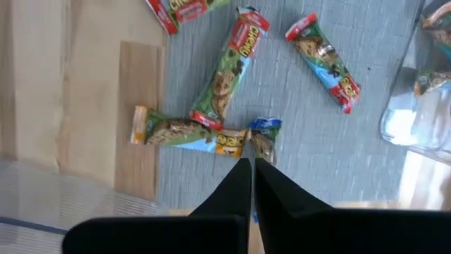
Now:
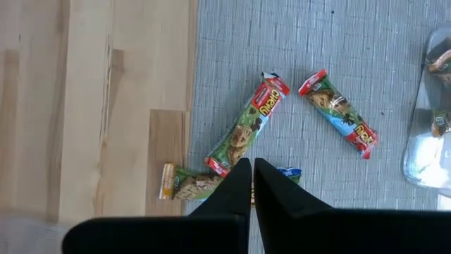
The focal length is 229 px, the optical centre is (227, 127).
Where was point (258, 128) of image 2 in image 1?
[240, 71]
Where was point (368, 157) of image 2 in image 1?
[348, 112]
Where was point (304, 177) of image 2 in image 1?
[283, 129]
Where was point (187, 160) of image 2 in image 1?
[162, 102]
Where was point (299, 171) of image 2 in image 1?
[280, 122]
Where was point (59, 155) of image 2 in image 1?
[12, 87]
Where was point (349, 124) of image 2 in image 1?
[335, 76]
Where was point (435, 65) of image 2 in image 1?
[429, 20]
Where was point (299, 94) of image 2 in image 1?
[286, 39]
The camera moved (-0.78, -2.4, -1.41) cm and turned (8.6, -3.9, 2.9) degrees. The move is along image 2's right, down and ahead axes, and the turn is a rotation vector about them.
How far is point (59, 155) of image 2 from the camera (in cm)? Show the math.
Same point in image 1: (12, 87)
Lens distortion: small
Corrected for the turn = (12, 87) rotated by (-8.6, 3.9, -2.9) degrees = (41, 133)
Disparity in y = 133 - 155 = -22 px
Pixels from centre = 133 - 127 = 6 px
Depth = (focal length * move down - pixels from centre * move ahead) / disparity = (229 * (-2.4) - 6 * (-1.41)) / (-22) = (-549.6 - (-8.46)) / (-22) = -541.14 / (-22) = 24.6 cm
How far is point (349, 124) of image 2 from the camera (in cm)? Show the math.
Same point in image 1: (335, 76)
Lens distortion: small
Corrected for the turn = (335, 76) rotated by (-8.6, 3.9, -2.9) degrees = (350, 104)
Disparity in y = 104 - 124 = -20 px
Pixels from centre = 104 - 127 = -23 px
Depth = (focal length * move down - pixels from centre * move ahead) / disparity = (229 * (-2.4) - (-23) * (-1.41)) / (-20) = (-549.6 - 32.43) / (-20) = -582.03 / (-20) = 29.1 cm
